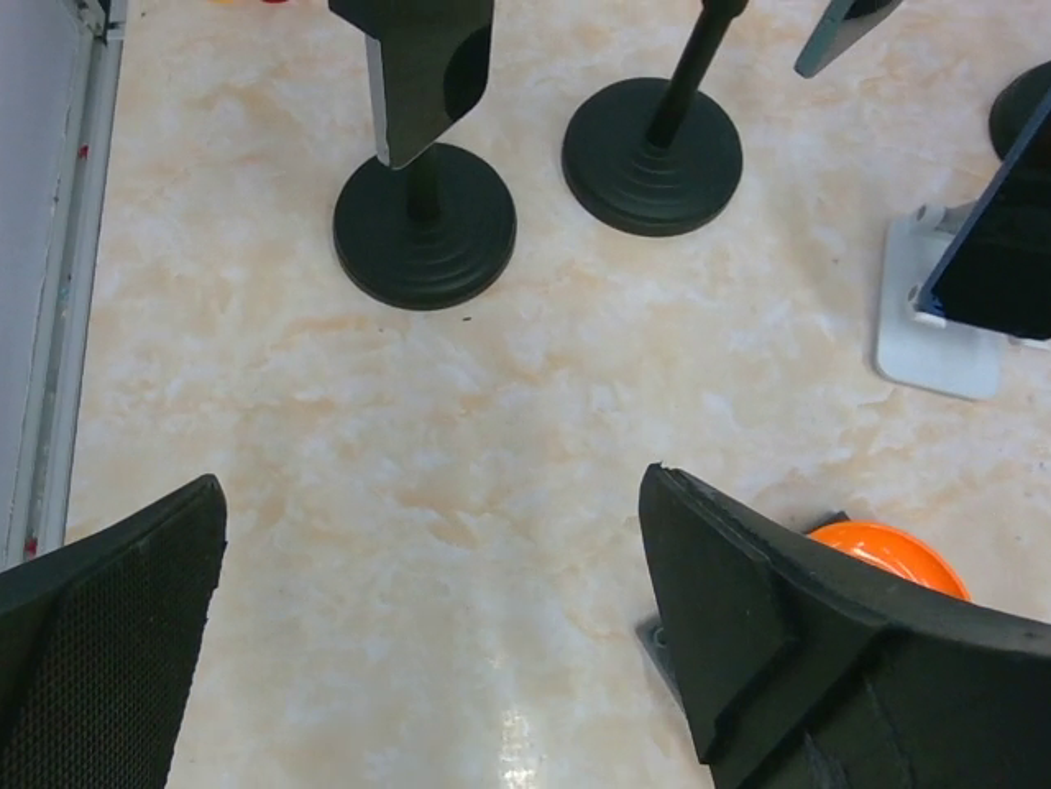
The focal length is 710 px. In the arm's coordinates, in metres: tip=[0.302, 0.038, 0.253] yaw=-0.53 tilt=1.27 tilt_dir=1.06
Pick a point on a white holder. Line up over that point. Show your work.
White holder: pixel (935, 354)
Going straight down, the gripper lands at: (461, 611)
Error right in the picture ≈ 0.271 m
Error up in the picture ≈ 0.139 m
Picture right, in the arm's axes = (cos(yaw), sin(yaw)) = (cos(-0.53), sin(-0.53)) = (0.863, -0.506)
Picture up, in the arm's axes = (-sin(yaw), cos(yaw)) = (0.506, 0.863)
Move = error right × picture right + error up × picture up = 0.271 × (0.863, -0.506) + 0.139 × (0.506, 0.863) = (0.304, -0.017) m
Goal = tip + move = (0.302, 0.038) + (0.304, -0.017) = (0.606, 0.021) m
Length of the move = √(0.304² + (-0.017)²) = 0.304 m
Lined up already (within 0.02 m)? 0.304 ≥ 0.02, so no
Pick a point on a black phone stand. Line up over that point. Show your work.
Black phone stand: pixel (649, 152)
Going straight down, the gripper lands at: (461, 611)
Error right in the picture ≈ 0.116 m
Error up in the picture ≈ 0.266 m
Picture right, in the arm's axes = (cos(yaw), sin(yaw)) = (cos(-0.53), sin(-0.53)) = (0.863, -0.506)
Picture up, in the arm's axes = (-sin(yaw), cos(yaw)) = (0.506, 0.863)
Move = error right × picture right + error up × picture up = 0.116 × (0.863, -0.506) + 0.266 × (0.506, 0.863) = (0.235, 0.171) m
Goal = tip + move = (0.302, 0.038) + (0.235, 0.171) = (0.537, 0.209) m
Length of the move = √(0.235² + 0.171²) = 0.291 m
Lined up already (within 0.02 m)? 0.291 ≥ 0.02, so no
